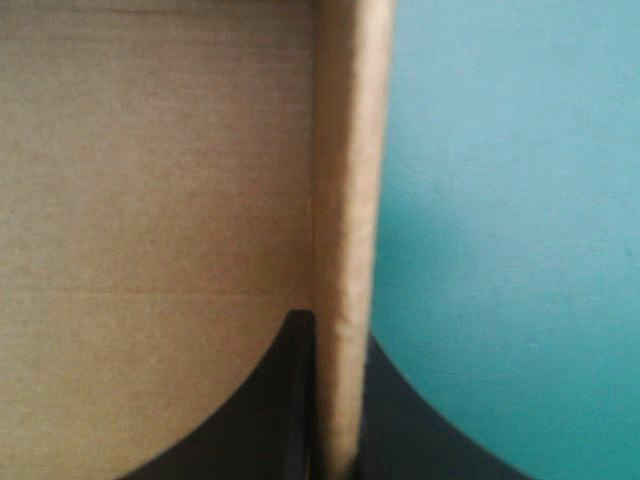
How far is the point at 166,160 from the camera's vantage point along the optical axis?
16.4cm

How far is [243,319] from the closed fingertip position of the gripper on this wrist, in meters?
0.059

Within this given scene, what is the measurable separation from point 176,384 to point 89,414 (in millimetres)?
35

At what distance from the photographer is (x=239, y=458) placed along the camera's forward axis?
0.207 feet

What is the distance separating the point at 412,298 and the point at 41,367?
0.137 m

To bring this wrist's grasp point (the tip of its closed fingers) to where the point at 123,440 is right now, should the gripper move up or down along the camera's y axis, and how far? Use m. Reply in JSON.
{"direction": "down", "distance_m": 0.051}

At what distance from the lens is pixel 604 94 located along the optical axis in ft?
0.553

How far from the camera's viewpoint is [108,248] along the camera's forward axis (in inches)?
6.69

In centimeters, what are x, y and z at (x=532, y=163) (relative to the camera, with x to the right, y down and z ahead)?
(7.4, -1.9, 17.3)

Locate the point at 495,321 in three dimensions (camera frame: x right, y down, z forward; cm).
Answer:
(6.5, 3.8, 18.2)

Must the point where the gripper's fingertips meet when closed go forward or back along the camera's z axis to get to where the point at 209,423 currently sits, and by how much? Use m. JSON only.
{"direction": "back", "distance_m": 0.049}

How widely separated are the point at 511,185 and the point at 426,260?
0.040 metres

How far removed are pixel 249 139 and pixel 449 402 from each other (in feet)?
0.403

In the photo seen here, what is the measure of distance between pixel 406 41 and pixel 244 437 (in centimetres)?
14.1

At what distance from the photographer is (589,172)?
173mm

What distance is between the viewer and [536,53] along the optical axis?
0.551 feet

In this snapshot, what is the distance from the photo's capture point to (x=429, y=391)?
0.618 feet

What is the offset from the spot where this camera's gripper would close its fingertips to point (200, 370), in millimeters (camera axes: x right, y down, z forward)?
(-44, 23, 56)

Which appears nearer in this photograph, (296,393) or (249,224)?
(296,393)

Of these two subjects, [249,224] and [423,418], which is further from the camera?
[249,224]

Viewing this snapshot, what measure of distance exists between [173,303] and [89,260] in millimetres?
32

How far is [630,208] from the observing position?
174mm

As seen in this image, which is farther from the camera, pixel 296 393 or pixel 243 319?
pixel 243 319

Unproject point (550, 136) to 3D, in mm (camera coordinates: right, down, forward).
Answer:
(80, -28, 172)

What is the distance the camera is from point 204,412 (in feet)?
0.597
